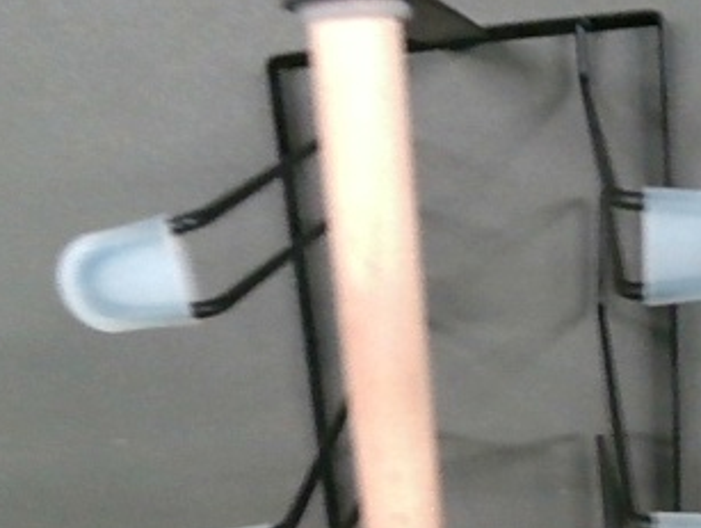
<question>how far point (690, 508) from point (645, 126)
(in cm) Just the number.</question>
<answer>14.2</answer>
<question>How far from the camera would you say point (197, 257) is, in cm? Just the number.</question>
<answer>33.8</answer>
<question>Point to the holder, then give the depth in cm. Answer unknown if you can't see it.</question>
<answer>(631, 408), 31.2cm</answer>
